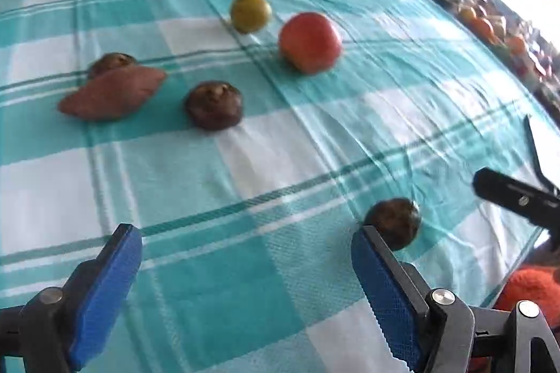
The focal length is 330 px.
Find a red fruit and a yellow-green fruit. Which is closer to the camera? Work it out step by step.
Red fruit: pixel (310, 41), depth ≈ 29.8 cm
Yellow-green fruit: pixel (249, 12), depth ≈ 34.4 cm
Comparison: 29.8 < 34.4
Closer: red fruit
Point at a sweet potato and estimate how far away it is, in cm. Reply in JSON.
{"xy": [113, 101], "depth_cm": 22.6}
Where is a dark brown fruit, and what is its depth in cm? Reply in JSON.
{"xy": [393, 222], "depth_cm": 21.3}
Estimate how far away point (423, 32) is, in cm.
51.2
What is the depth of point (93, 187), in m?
0.21
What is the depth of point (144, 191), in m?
0.22
